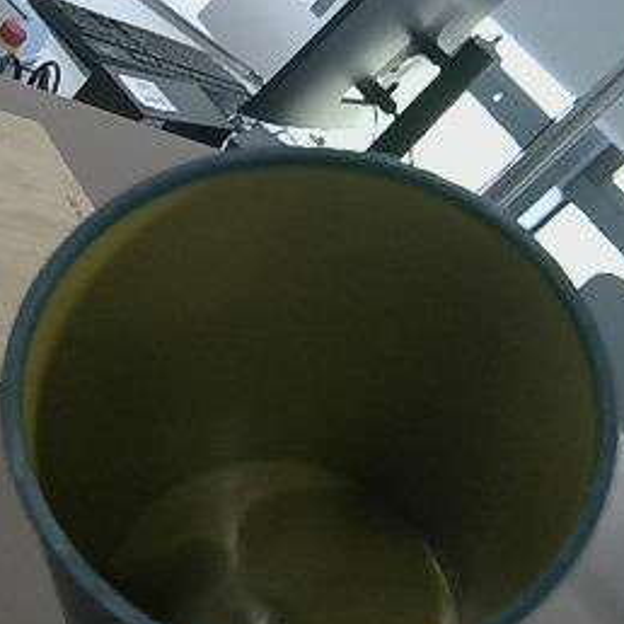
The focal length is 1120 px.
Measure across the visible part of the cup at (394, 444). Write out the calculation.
Real size ≈ 7.5 cm
Opposite edges: (50, 568), (606, 369)
Size in pixels = √((606 − 50)² + (568 − 369)²) = 591 px
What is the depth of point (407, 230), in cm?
16.8
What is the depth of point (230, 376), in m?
0.20
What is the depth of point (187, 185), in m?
0.16
